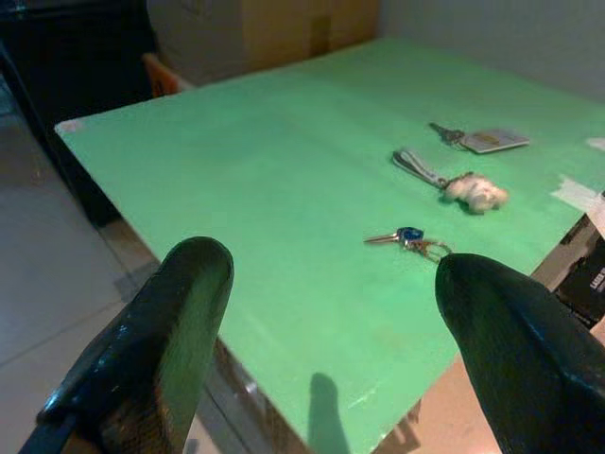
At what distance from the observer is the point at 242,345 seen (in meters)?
0.231

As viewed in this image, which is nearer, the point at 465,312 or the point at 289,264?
the point at 465,312

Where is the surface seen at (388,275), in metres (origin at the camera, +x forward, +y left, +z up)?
(0.278, -0.059, -0.035)

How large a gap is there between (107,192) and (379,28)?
659mm

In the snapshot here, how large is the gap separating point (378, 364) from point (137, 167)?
0.285 metres

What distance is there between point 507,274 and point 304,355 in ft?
0.549

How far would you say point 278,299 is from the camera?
258 millimetres

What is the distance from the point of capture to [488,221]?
0.332 metres

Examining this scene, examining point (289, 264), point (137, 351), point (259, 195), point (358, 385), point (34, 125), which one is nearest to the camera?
point (137, 351)

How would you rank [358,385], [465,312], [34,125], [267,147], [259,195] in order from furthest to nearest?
1. [34,125]
2. [267,147]
3. [259,195]
4. [358,385]
5. [465,312]

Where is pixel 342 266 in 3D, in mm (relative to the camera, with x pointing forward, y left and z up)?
(283, -26, -28)

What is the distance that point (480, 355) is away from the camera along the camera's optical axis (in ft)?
0.267

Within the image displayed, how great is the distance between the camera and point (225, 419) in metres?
0.717

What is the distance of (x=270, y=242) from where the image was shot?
30.0 centimetres

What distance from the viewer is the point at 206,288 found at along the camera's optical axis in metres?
0.084

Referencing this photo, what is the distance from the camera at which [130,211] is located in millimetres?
321

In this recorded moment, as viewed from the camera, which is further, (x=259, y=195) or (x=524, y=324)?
(x=259, y=195)

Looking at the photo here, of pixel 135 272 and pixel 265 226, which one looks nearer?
pixel 265 226

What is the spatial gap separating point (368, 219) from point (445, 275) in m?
0.228

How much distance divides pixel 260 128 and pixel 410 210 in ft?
0.664

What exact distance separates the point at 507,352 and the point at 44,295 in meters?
1.033

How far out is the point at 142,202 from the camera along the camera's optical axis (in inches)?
12.97

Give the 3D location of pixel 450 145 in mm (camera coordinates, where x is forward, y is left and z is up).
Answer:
(433, -162, 93)
